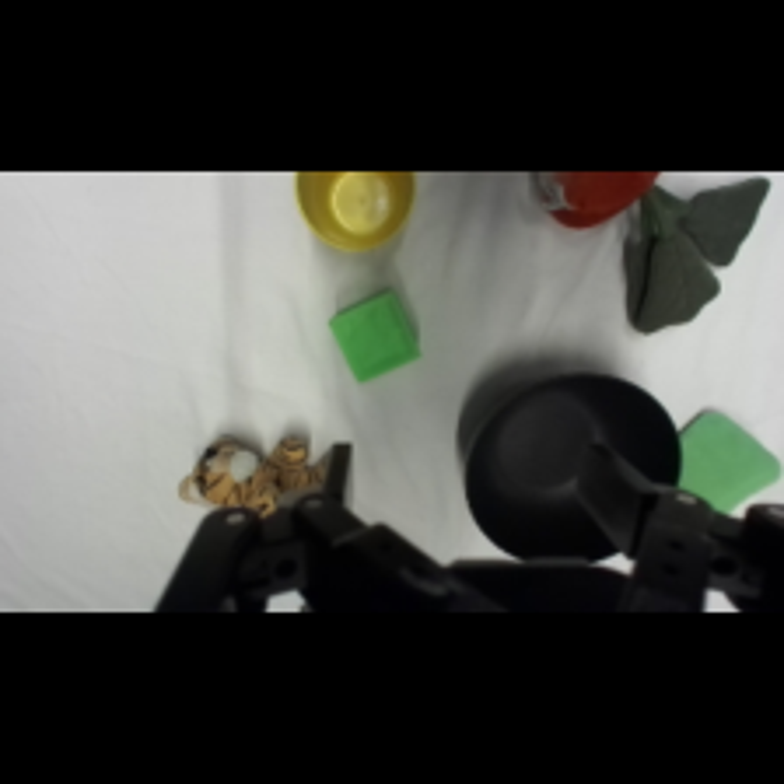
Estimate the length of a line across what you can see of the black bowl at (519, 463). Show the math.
Physical size ≈ 17.3 cm
Edge pixels: (495, 540), (643, 392)
Size in the image = √((643 − 495)² + (540 − 392)²) = 209 px
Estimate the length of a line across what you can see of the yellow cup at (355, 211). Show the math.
Physical size ≈ 8.4 cm
Edge pixels: (302, 211), (407, 211)
Size in the image = 407 − 302 = 105 px
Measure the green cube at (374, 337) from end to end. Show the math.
Physical size ≈ 5.7 cm
Edge pixels: (343, 353), (409, 320)
Size in the image = √((409 − 343)² + (353 − 320)²) = 74 px
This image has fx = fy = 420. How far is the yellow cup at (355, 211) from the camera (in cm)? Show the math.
Distance = focal length × physical size / size in the image = 420 × 8.4 / 105 = 33.6 cm
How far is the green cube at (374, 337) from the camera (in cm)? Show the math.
Distance = focal length × physical size / size in the image = 420 × 5.7 / 74 = 32.4 cm
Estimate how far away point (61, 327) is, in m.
0.382
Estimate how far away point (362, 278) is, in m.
0.366
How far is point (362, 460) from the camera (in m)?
0.412
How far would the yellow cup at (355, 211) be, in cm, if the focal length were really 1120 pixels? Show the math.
Distance = focal length × physical size / size in the image = 1120 × 8.4 / 105 = 89.6 cm
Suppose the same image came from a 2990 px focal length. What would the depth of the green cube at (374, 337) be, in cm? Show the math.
Distance = focal length × physical size / size in the image = 2990 × 5.7 / 74 = 230.3 cm
